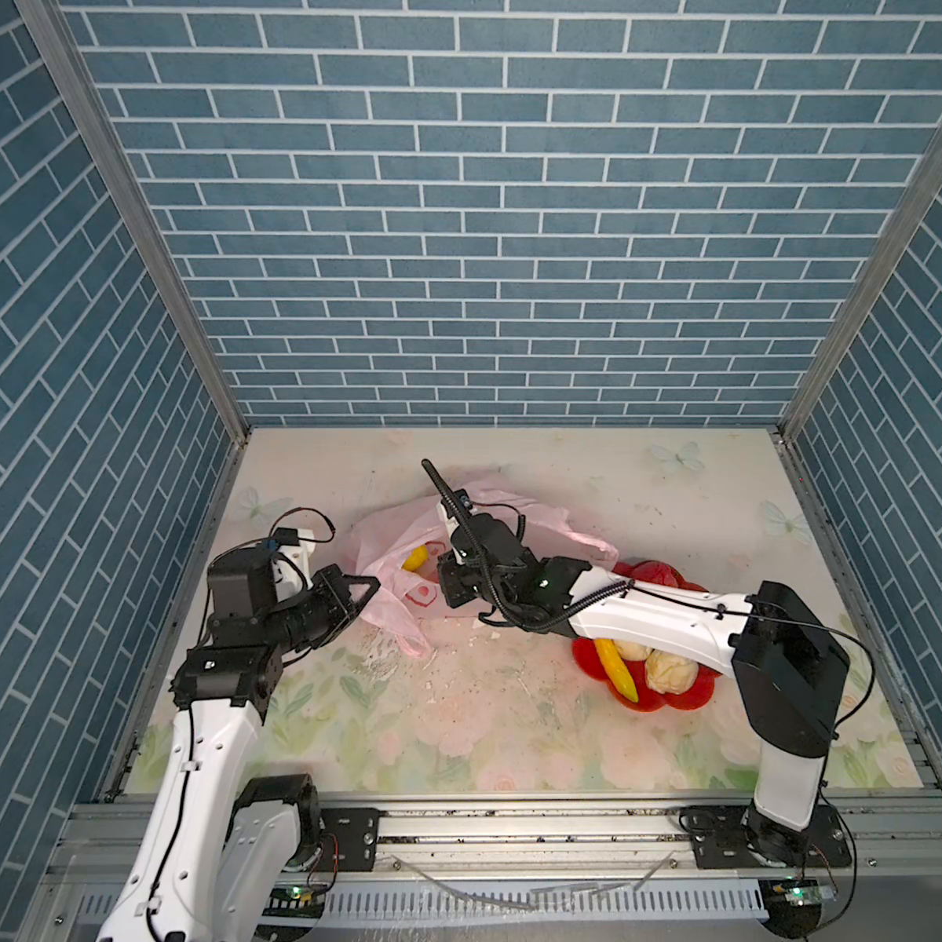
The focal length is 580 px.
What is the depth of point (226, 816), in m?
0.480
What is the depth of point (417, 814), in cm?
78.6
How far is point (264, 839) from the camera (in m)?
0.583
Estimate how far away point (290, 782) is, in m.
0.675
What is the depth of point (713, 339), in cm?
110.5
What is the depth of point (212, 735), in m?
0.493
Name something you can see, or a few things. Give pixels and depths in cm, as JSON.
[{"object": "aluminium base rail", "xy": [384, 869], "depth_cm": 73.7}]
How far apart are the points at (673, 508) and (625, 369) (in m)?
0.291
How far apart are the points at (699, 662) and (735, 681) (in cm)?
4.9
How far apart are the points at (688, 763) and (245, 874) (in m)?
0.581
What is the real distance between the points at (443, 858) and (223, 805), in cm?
38.0
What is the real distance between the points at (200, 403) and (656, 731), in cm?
100.0
